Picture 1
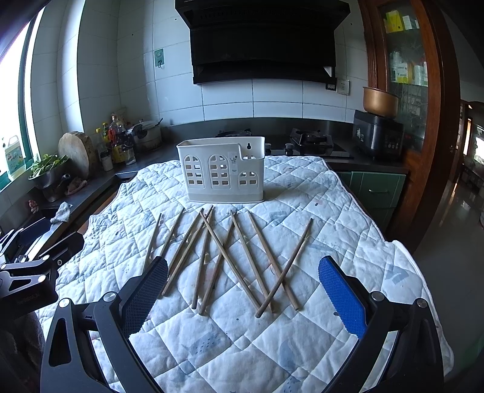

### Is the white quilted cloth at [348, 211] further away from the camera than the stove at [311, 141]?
No

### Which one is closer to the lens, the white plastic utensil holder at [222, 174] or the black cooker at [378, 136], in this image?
The white plastic utensil holder

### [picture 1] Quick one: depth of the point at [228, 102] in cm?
106.9 cm

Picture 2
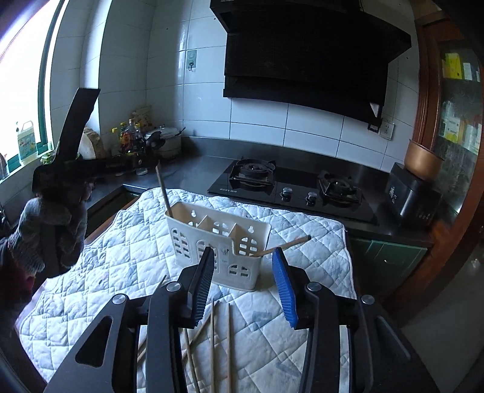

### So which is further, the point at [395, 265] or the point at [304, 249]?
The point at [395, 265]

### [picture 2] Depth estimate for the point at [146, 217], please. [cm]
54.3 cm

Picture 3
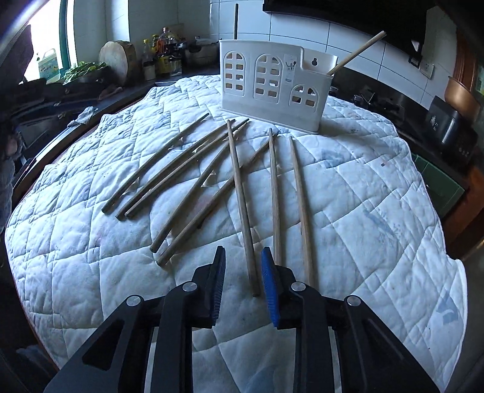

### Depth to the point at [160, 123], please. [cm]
29.3 cm

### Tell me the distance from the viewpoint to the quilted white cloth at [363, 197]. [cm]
19.2 cm

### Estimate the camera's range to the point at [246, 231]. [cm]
15.4 cm

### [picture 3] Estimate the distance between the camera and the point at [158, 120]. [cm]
30.2 cm

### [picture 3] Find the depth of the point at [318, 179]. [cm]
20.6 cm

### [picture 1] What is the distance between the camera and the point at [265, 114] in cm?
110.3 cm

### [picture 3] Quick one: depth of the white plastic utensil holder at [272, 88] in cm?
24.9 cm

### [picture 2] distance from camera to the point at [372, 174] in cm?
93.1 cm

